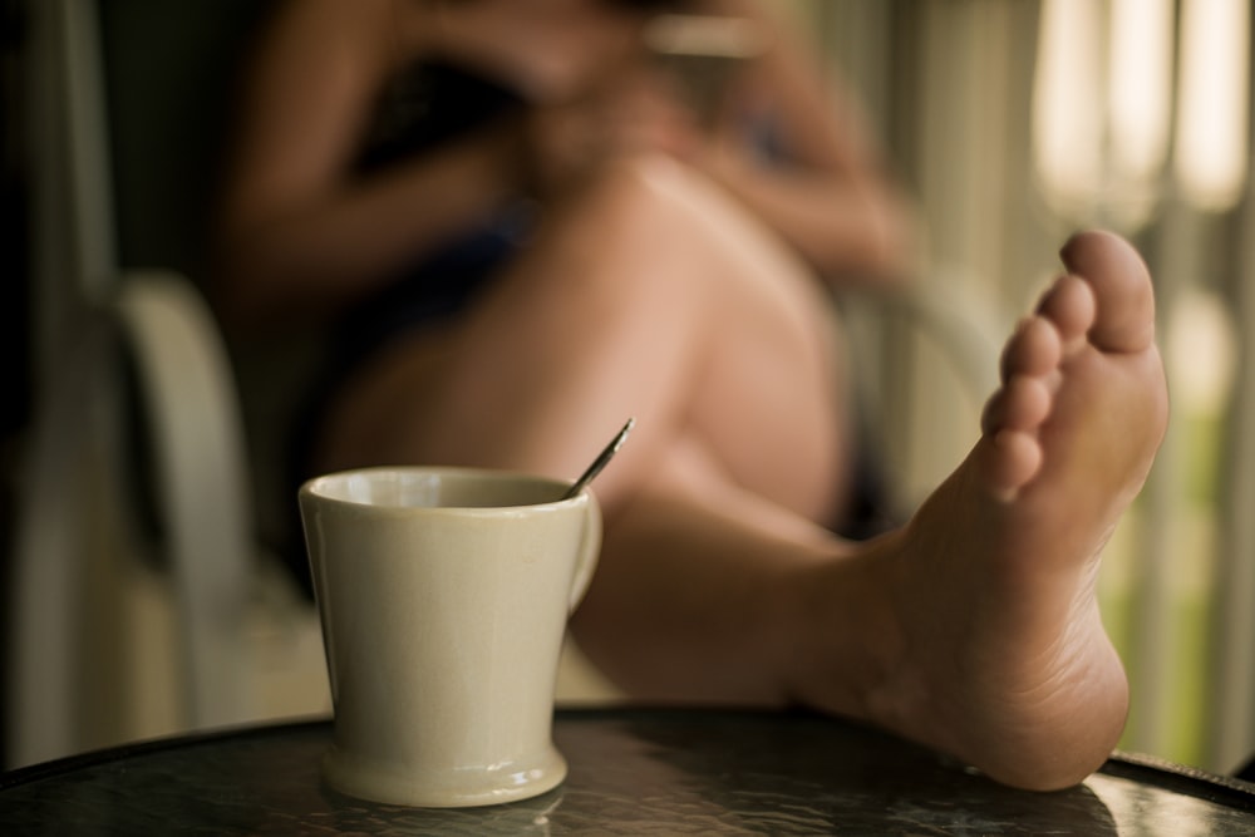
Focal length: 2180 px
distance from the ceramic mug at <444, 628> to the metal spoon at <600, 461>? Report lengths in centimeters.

around 7.2 cm

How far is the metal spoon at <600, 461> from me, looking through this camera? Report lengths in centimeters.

around 66.7 cm

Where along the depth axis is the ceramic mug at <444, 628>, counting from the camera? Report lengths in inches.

around 25.2 in

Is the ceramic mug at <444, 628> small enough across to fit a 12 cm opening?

yep

